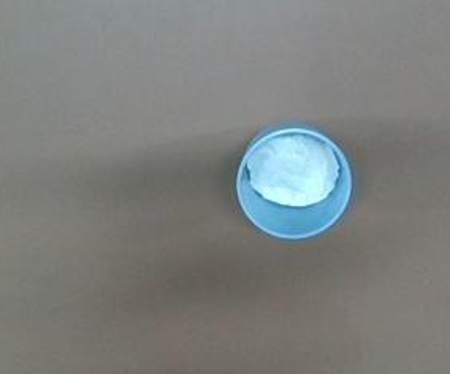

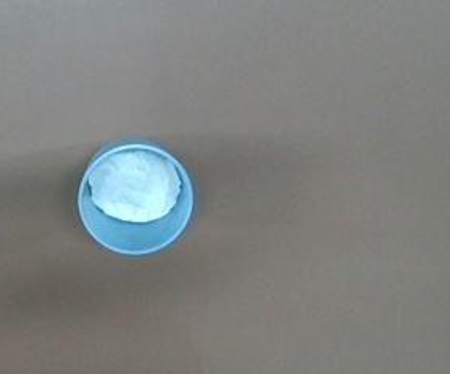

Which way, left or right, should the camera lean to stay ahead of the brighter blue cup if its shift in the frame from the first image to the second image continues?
Left

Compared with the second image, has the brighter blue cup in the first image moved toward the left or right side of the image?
Right

